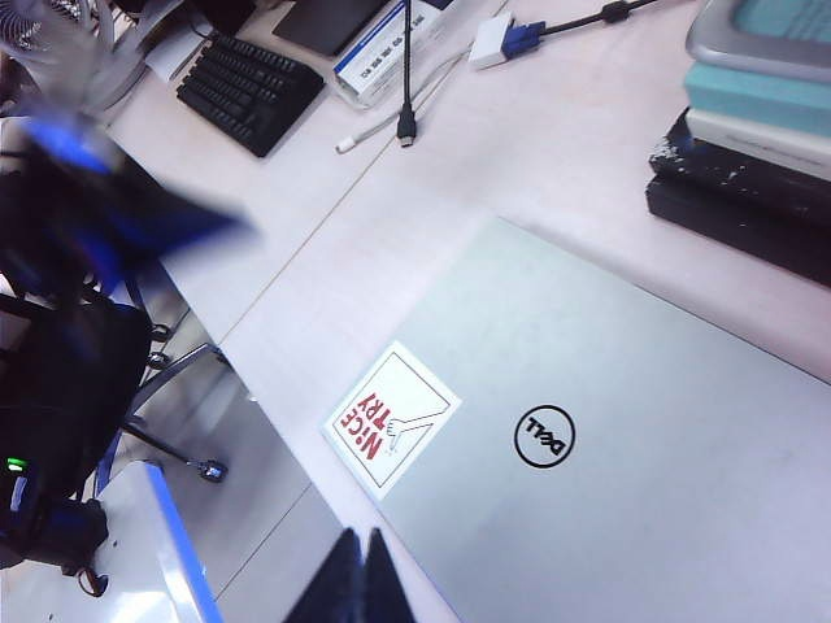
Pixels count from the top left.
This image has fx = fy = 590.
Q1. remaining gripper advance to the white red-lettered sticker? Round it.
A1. Something like 0.28 m.

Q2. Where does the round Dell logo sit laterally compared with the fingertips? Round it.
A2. Maybe 0.08 m to the right.

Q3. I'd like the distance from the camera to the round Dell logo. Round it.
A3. Approximately 0.38 m.

